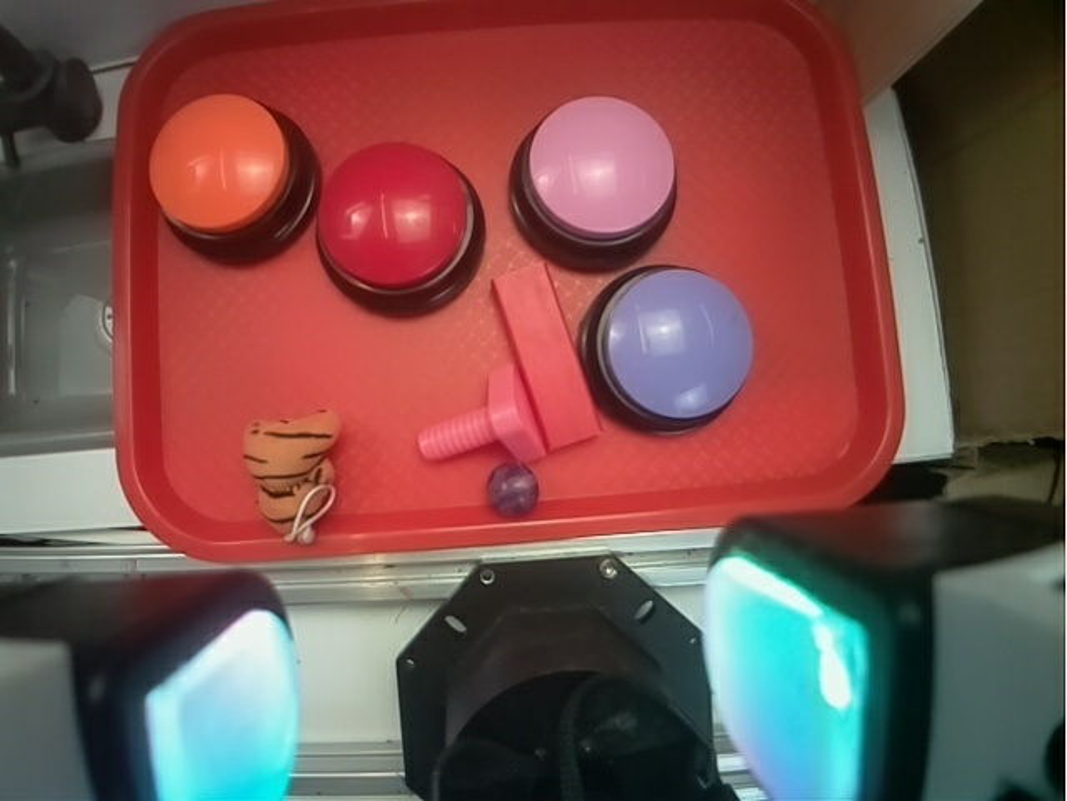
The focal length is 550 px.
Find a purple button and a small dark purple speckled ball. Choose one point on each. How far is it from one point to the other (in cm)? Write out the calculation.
Purple button: pixel (676, 346), depth ≈ 25.4 cm
Small dark purple speckled ball: pixel (512, 488), depth ≈ 26.3 cm
Offset across the image ≈ 10.1 cm
Depth offset = 26.3 - 25.4 = 0.9 cm
Total distance = sqrt(offset across the image^2 + depth offset^2) = sqrt(10.1^2 + 0.9^2) = 10.1 cm
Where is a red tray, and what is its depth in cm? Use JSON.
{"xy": [834, 251], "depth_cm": 29.5}
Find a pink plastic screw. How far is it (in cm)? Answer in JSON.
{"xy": [502, 423], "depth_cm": 24.4}
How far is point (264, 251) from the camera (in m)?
0.28
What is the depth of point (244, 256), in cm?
28.1
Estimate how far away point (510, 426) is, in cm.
24.4
